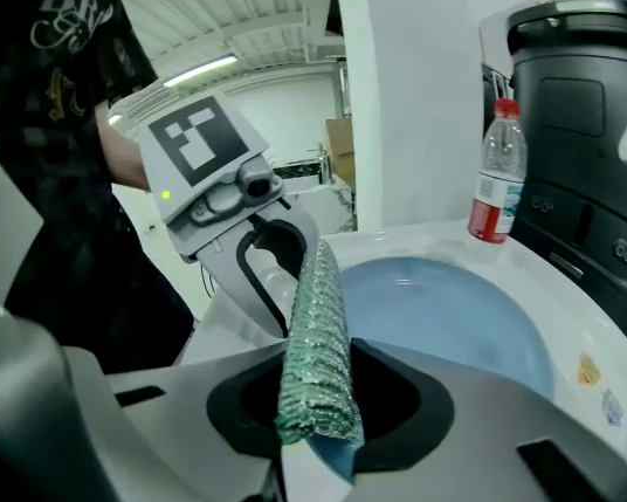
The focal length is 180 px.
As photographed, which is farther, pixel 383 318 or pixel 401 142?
pixel 401 142

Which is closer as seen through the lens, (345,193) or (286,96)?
(345,193)

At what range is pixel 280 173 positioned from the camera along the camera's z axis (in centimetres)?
137.0

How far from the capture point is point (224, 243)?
0.436ft

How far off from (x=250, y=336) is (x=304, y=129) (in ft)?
12.55

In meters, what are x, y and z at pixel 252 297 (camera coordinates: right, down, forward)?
(-0.049, 0.037, 0.134)

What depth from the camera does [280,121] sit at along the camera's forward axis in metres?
3.02

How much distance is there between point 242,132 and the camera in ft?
0.38

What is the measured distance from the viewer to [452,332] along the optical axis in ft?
0.49

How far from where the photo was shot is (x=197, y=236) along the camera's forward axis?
0.12 m

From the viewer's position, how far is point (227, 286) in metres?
0.13

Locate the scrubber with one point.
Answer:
(318,338)

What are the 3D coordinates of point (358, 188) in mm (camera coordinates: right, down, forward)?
(132, -186, 497)

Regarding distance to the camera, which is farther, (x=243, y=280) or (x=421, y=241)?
(x=421, y=241)

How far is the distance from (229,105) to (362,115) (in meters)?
0.34

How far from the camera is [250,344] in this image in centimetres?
17.5

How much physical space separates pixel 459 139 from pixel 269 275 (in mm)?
436

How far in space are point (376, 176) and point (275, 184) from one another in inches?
10.12
